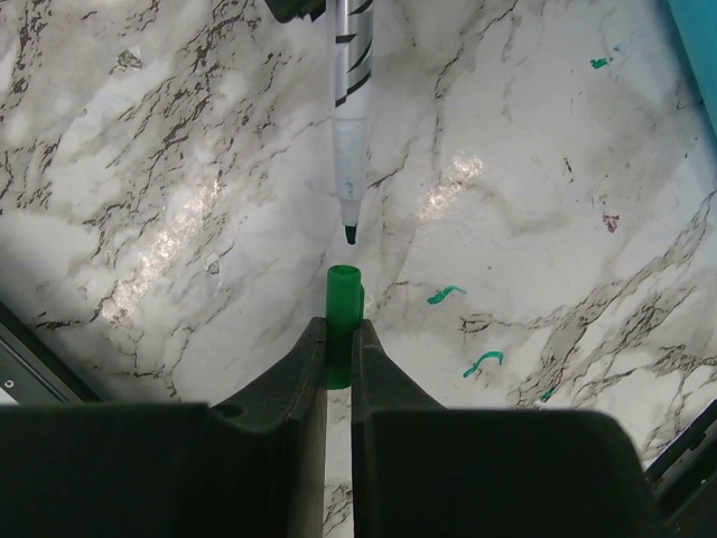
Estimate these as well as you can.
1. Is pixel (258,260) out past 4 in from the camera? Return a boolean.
True
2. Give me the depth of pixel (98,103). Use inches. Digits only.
5
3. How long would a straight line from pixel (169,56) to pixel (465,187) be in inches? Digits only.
4
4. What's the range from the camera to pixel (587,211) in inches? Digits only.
7
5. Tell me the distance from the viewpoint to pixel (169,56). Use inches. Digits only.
5
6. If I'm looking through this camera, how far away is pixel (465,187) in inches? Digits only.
6
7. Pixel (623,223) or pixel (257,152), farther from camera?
pixel (623,223)
